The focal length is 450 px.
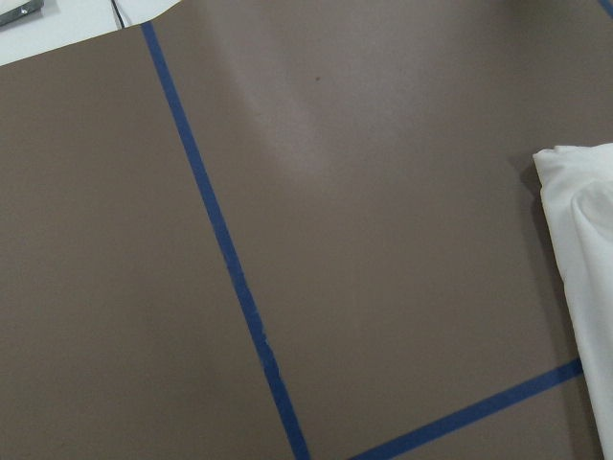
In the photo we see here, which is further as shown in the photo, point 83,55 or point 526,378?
point 83,55

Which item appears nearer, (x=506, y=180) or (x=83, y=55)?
(x=506, y=180)

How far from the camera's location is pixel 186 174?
35.0cm

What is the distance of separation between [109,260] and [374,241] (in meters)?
0.196

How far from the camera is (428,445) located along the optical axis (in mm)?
286

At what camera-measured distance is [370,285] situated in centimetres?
32.1

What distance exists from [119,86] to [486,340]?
0.352m

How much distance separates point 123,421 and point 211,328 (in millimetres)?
81

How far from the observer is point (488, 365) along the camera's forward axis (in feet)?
0.988

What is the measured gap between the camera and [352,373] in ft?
0.987

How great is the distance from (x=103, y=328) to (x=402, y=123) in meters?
0.275

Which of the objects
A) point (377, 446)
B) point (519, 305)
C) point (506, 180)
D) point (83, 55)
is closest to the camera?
point (377, 446)

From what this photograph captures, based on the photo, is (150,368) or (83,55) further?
(83,55)

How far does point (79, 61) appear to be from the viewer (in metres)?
0.386

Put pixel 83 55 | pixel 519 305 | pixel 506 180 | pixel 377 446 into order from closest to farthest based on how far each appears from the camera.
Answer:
1. pixel 377 446
2. pixel 519 305
3. pixel 506 180
4. pixel 83 55

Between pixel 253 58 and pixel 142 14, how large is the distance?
242 mm

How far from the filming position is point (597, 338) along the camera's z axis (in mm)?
303

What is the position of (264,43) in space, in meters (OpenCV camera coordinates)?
(-0.037, -0.166, 0.391)

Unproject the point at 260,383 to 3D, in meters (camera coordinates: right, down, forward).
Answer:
(-0.032, 0.102, 0.300)

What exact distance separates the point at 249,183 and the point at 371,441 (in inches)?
7.96

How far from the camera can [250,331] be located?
0.311 metres

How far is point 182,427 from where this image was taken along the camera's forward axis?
0.291 m

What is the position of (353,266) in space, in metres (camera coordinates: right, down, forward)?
(0.034, 0.025, 0.325)
